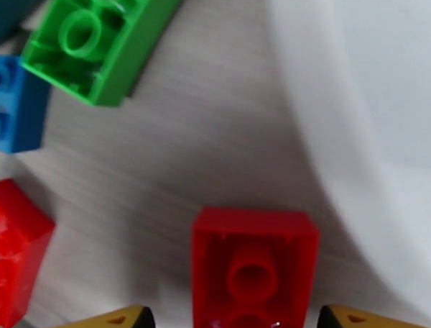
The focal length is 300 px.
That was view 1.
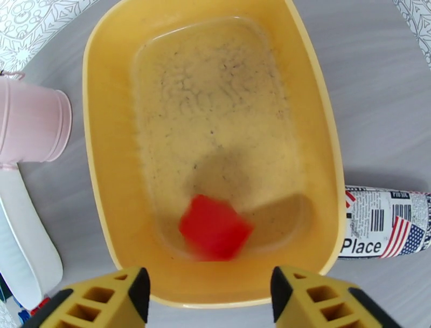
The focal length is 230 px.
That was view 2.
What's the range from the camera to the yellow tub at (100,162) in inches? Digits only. 5.8
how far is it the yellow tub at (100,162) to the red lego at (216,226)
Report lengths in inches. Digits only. 3.8
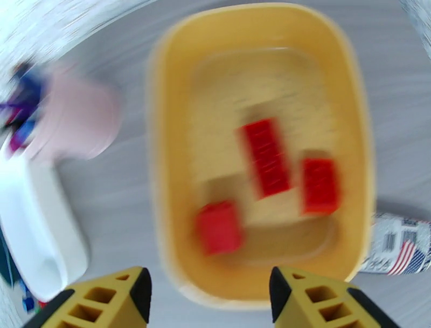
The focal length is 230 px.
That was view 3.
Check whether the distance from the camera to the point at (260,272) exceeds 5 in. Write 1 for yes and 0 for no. 1
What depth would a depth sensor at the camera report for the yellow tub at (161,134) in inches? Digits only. 6.6
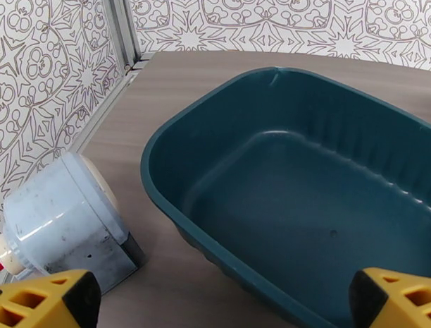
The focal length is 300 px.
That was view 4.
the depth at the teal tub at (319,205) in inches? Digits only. 8.6
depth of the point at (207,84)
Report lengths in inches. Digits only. 14.0
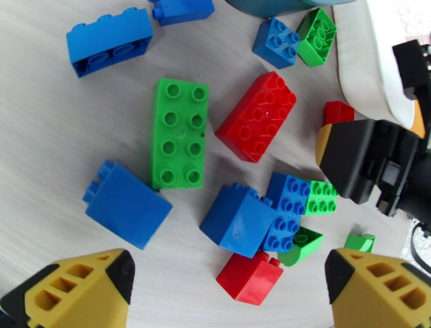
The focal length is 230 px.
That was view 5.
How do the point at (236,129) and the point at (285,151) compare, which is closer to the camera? point at (236,129)
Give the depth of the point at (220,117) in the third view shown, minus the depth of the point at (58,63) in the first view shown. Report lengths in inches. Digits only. 5.3
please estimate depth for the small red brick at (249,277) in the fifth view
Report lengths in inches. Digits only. 5.9
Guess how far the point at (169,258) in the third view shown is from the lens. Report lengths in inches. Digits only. 6.3
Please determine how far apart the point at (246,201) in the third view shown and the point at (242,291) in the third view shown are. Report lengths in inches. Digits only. 3.3
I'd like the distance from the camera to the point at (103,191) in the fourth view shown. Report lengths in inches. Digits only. 5.7
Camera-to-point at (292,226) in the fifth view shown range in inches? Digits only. 7.0
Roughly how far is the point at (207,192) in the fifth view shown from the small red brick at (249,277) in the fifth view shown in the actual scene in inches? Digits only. 2.8
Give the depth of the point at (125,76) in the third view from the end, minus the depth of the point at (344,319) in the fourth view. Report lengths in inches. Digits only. 3.6
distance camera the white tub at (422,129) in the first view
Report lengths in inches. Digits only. 3.1
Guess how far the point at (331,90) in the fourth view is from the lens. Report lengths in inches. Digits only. 8.5
